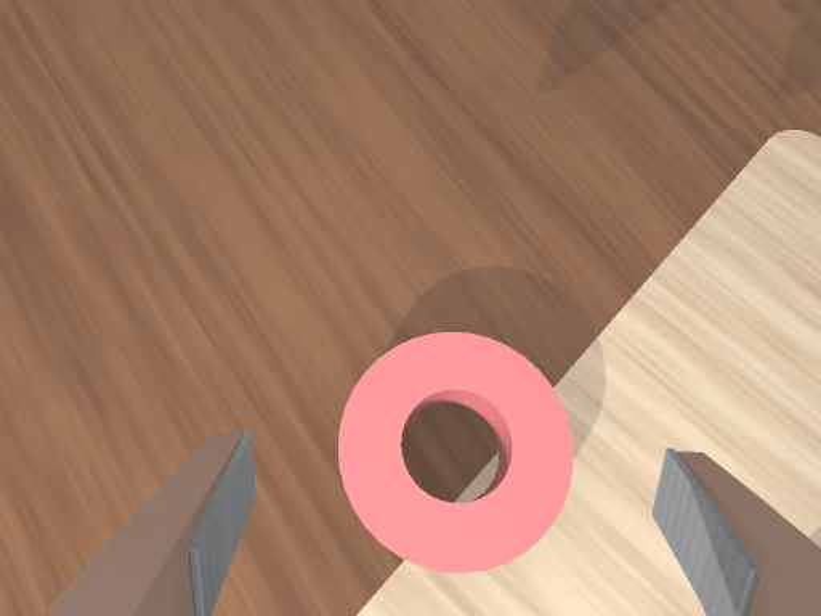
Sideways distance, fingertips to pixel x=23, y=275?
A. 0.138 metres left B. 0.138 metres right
A.
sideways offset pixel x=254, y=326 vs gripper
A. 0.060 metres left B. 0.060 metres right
A.
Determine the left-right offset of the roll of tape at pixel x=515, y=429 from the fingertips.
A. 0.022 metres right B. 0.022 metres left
A.
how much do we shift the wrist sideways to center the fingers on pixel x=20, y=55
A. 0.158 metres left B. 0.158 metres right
A.
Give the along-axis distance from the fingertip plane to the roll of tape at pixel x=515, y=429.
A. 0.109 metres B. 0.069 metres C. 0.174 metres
B.
